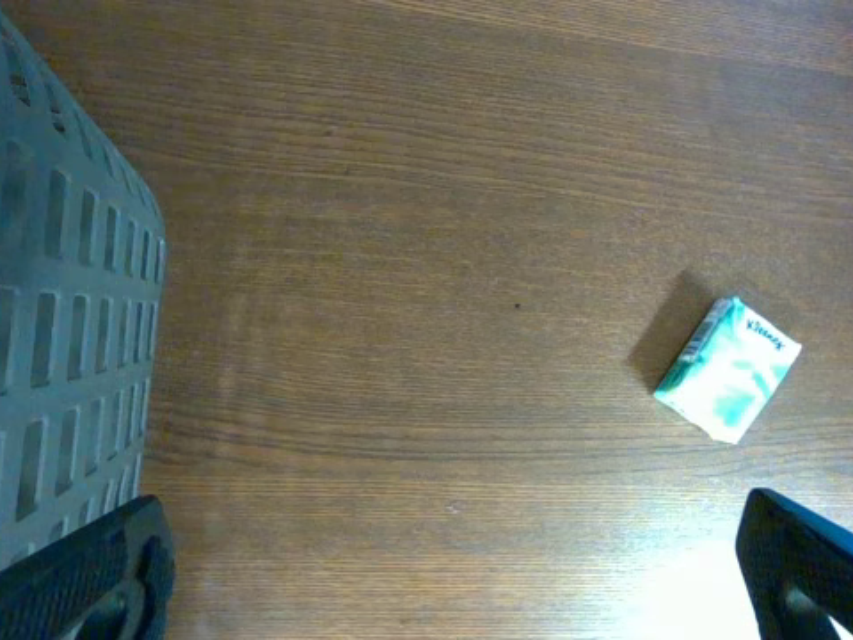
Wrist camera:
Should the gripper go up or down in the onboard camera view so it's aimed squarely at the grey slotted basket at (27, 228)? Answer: up
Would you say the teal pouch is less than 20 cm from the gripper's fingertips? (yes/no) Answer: no
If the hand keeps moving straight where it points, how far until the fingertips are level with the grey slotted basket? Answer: 7.3 cm
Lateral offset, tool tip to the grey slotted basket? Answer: left 11.2 cm
